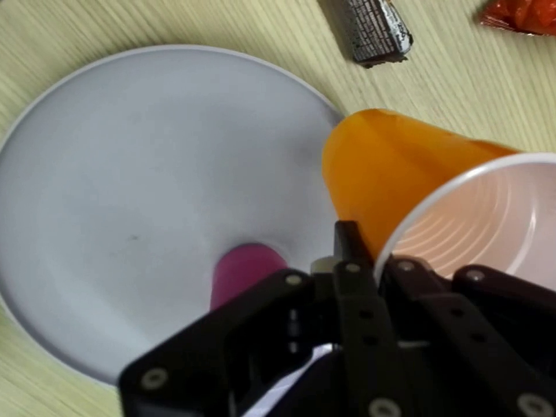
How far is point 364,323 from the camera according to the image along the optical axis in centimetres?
9.2

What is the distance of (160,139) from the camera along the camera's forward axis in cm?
26.7

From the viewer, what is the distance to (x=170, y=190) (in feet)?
0.925

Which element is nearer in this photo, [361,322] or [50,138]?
[361,322]

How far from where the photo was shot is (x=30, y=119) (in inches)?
9.61

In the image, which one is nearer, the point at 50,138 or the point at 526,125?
the point at 50,138

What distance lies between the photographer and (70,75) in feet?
0.771

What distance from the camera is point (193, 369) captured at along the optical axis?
8.6 cm

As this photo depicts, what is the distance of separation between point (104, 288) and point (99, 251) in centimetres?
3.0

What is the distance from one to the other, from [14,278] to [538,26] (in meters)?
0.371

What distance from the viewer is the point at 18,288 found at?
28.5 cm

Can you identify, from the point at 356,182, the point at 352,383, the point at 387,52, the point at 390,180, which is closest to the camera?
the point at 352,383

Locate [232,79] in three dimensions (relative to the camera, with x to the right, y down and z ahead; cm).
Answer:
(-2.8, -7.9, 25.8)

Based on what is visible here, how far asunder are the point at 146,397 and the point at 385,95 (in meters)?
0.255

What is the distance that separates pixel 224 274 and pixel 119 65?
0.477 feet

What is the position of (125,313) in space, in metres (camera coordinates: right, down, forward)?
(-0.113, 0.078, 0.314)

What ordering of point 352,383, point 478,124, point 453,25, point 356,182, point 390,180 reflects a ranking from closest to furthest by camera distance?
point 352,383 < point 390,180 < point 356,182 < point 453,25 < point 478,124

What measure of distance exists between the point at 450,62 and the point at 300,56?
10.5cm

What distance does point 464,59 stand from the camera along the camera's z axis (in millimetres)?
286

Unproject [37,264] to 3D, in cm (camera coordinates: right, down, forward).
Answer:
(-16.1, 3.8, 28.4)

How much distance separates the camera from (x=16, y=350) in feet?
1.035

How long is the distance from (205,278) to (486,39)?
0.257m

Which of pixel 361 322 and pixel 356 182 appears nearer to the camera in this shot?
pixel 361 322
